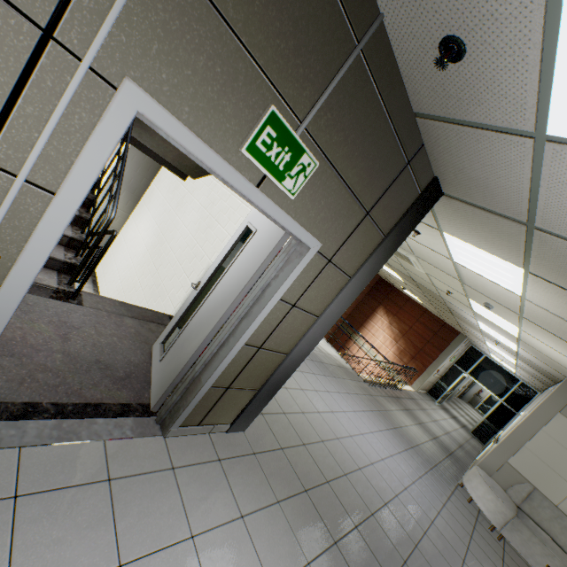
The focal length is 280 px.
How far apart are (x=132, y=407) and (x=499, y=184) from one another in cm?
349

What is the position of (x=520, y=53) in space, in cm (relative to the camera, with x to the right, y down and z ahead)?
(102, -99, 122)

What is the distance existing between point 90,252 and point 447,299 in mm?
7868

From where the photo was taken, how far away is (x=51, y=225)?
123cm

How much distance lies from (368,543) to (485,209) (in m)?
3.61

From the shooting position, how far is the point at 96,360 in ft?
8.95

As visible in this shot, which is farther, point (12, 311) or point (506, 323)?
point (506, 323)

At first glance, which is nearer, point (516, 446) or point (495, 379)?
point (516, 446)

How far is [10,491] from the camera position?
1593mm

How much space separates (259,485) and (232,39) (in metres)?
3.38

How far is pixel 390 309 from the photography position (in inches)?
583

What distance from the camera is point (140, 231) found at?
255 inches

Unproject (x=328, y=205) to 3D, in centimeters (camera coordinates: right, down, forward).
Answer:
(33, -57, 207)

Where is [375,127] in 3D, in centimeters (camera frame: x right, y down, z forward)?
(62, -105, 191)

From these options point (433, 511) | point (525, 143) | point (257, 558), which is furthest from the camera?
point (433, 511)

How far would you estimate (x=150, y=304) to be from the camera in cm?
510

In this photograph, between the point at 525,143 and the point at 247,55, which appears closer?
the point at 247,55

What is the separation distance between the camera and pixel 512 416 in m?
12.2

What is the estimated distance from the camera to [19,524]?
4.96 ft

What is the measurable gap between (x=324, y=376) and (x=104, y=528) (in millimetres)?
5333

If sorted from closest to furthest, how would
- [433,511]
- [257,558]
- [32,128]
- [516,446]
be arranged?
[32,128], [257,558], [433,511], [516,446]

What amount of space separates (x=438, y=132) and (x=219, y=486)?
3.32m

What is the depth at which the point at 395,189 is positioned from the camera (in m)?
2.38
